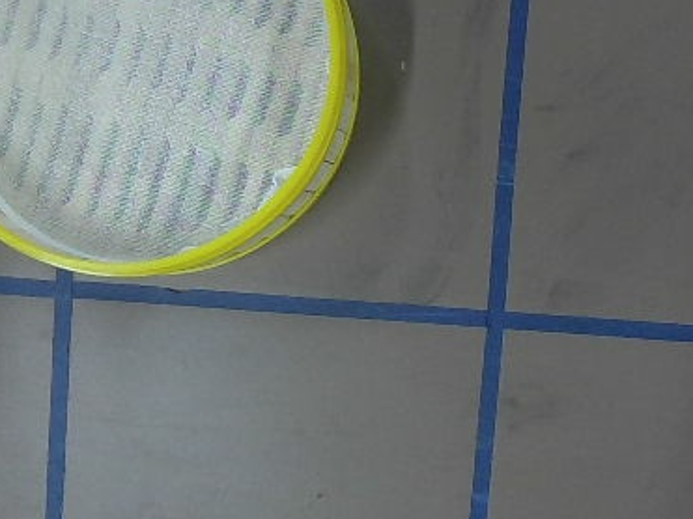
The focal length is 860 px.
Question: Length of the straight line joining the surface at (288, 282) and the surface at (692, 252)? Answer in a sentence.
Answer: In the real scene, the surface at (288, 282) and the surface at (692, 252) are separated by 0.227 m, point to point.

Question: Estimate depth: the surface at (288, 282). Answer in a sentence.
Answer: The distance from the camera to the surface at (288, 282) is 0.493 m.

Question: Give the depth of the surface at (692, 252) relative to the camera. Answer in a sentence.
Answer: In this image, the depth of the surface at (692, 252) is roughly 0.466 m.

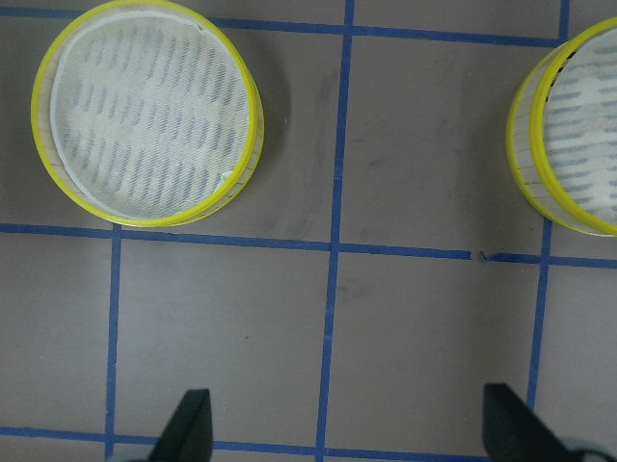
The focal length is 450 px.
Question: Length of the straight line joining the surface at (406, 432) and the surface at (493, 277)? Answer in a sentence.
Answer: In the real scene, the surface at (406, 432) and the surface at (493, 277) are separated by 0.204 m, point to point.

Question: Estimate depth: the surface at (153, 232). Answer in a sentence.
Answer: The distance from the camera to the surface at (153, 232) is 0.498 m.

Question: Give the depth of the surface at (184, 270) relative to the camera. Answer in a sentence.
Answer: In this image, the depth of the surface at (184, 270) is roughly 0.501 m.

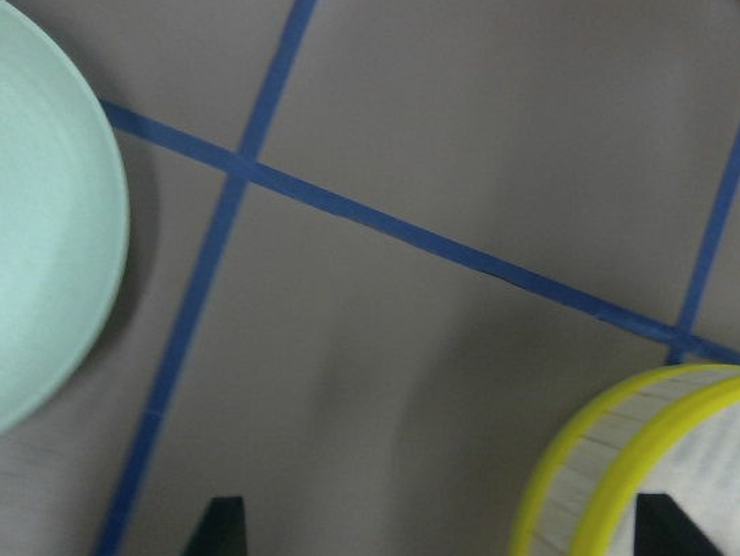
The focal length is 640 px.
Question: Length of the straight line joining the surface at (7, 101) and the surface at (498, 436)? Answer in a sentence.
Answer: In the real scene, the surface at (7, 101) and the surface at (498, 436) are separated by 0.271 m, point to point.

Question: Estimate depth: the surface at (308, 292). Answer in a sentence.
Answer: The distance from the camera to the surface at (308, 292) is 0.301 m.

Question: Give the depth of the surface at (7, 101) relative to the camera. Answer in a sentence.
Answer: In this image, the depth of the surface at (7, 101) is roughly 0.277 m.

